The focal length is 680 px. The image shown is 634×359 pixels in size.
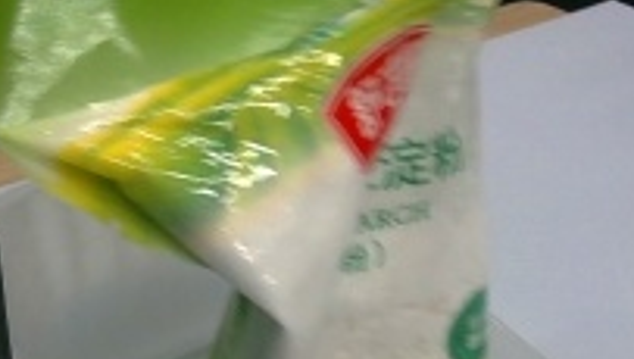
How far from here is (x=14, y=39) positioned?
0.108m

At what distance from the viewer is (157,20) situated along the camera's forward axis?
0.118 metres

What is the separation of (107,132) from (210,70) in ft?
0.073

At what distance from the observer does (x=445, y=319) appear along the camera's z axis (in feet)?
0.588

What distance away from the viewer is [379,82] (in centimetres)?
12.9

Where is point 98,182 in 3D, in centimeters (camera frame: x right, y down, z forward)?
(-3.4, 0.1, 10.4)

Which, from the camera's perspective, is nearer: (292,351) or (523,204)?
(292,351)

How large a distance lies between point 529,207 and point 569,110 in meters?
0.122

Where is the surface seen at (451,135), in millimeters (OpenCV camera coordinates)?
(30, -10, 160)

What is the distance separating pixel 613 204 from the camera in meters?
0.381

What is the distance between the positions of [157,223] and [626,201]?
342 mm

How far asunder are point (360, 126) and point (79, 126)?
4.8 centimetres

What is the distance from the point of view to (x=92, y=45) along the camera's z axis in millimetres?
112

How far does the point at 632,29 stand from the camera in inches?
23.15

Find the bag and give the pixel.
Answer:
(345, 257)

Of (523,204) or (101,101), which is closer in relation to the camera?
(101,101)

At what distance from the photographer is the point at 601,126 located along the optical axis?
17.73 inches

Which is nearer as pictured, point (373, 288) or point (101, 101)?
point (101, 101)
